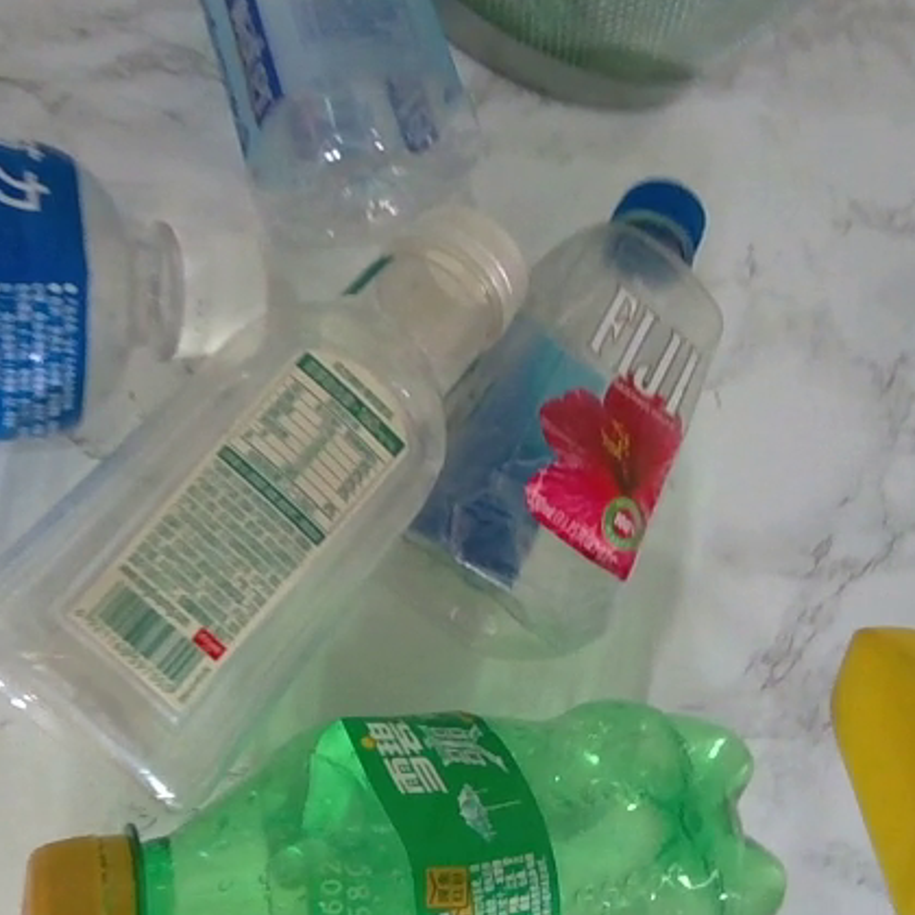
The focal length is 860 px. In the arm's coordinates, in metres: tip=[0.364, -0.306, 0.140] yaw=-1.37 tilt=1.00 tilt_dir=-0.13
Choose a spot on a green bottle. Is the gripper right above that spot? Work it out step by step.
Green bottle: at (454, 820)
Spot straight below the gripper: (235, 702)
Offset right in the picture ≈ 0.044 m
Offset up in the picture ≈ -0.019 m
Picture right, in the arm's axes = (cos(yaw), sin(yaw)) = (cos(-1.37), sin(-1.37)) = (0.199, -0.980)
Picture up, in the arm's axes = (-sin(yaw), cos(yaw)) = (0.980, 0.199)
Move = offset right * picture right + offset up * picture up = 0.044 * (0.199, -0.980) + (-0.019) * (0.980, 0.199) = (-0.010, -0.047) m
Goal = tip + move = (0.364, -0.306) + (-0.010, -0.047) = (0.354, -0.353) m
Distance to move = sqrt((-0.010)^2 + (-0.047)^2) = 0.048 m
Lined up (within 0.02 m)? 0.048 >= 0.02, so no
